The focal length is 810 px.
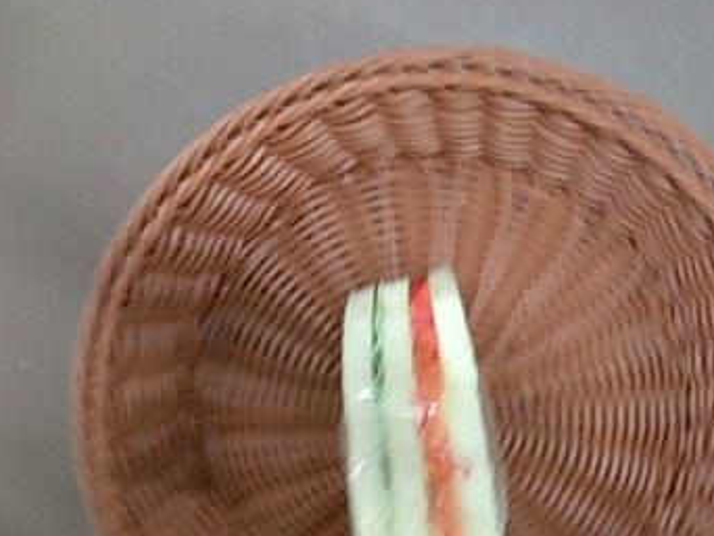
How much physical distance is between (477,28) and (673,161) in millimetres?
105

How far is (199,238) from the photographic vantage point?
33.7 centimetres

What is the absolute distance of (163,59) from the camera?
363mm

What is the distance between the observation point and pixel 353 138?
0.333 m

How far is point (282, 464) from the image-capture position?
14.37 inches

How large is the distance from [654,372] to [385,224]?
13.3cm

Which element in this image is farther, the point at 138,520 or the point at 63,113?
the point at 63,113

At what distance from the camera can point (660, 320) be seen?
0.345 m

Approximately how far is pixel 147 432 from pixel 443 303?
0.142 m

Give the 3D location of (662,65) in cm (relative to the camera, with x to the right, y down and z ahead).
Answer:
(12.8, -8.4, 34.5)

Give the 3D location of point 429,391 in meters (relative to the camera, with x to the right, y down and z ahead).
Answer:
(0.027, 0.046, 0.297)

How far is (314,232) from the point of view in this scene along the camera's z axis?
35.6 cm

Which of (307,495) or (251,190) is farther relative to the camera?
(307,495)

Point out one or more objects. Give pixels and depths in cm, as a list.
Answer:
- sandwich (422, 480): 27.7 cm

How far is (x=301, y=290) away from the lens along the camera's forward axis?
35.9 cm

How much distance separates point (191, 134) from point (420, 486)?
0.617 ft

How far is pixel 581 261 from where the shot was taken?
34.7 centimetres
